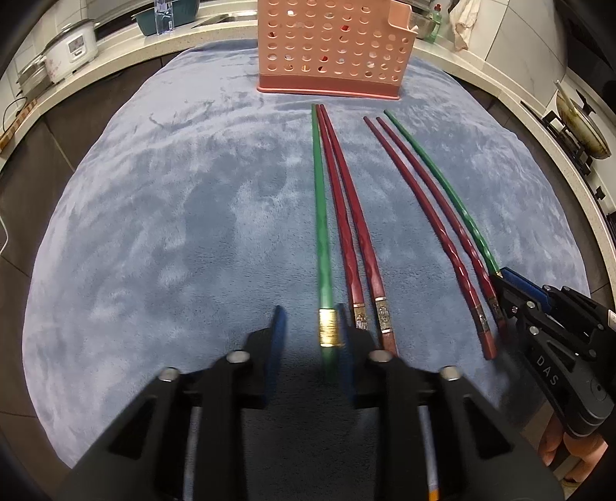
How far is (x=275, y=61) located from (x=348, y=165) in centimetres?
16.2

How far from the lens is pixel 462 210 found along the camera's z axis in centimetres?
16.5

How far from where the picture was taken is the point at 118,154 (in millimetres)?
164

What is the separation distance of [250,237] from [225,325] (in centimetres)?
5.3

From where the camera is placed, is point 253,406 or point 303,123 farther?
point 303,123

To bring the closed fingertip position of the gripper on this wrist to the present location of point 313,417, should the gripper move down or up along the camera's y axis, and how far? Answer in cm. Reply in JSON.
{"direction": "down", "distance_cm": 4.7}

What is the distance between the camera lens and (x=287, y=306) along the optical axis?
121 millimetres

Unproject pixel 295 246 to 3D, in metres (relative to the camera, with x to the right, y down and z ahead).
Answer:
(-0.008, -0.002, 0.137)

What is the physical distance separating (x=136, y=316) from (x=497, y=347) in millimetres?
234

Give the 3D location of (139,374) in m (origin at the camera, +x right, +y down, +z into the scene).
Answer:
(-0.093, 0.068, 0.092)

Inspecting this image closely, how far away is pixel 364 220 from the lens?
148mm

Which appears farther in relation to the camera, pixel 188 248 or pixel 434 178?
pixel 434 178

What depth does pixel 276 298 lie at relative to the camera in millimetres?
122

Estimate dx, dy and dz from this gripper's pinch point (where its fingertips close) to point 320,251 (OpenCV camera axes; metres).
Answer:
(0.007, -0.034, 0.006)

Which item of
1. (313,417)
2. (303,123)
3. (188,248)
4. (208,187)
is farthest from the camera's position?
(303,123)

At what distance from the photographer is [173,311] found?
11.2 centimetres

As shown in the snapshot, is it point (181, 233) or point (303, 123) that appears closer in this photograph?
point (181, 233)

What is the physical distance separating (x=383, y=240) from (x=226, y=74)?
12.85 inches

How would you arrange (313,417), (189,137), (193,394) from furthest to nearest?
1. (189,137)
2. (313,417)
3. (193,394)

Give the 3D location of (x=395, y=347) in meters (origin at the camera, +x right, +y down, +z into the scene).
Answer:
(0.047, 0.051, 0.113)

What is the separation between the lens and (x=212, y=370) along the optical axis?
0.220ft

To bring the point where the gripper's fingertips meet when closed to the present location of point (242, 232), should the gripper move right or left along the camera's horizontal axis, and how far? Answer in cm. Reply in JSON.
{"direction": "left", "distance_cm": 3.9}

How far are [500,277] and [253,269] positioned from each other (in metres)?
0.175

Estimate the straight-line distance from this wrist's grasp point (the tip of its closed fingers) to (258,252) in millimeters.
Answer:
44

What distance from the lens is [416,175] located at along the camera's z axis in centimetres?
18.1

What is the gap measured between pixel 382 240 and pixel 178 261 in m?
0.125

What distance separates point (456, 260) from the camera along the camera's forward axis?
140 mm
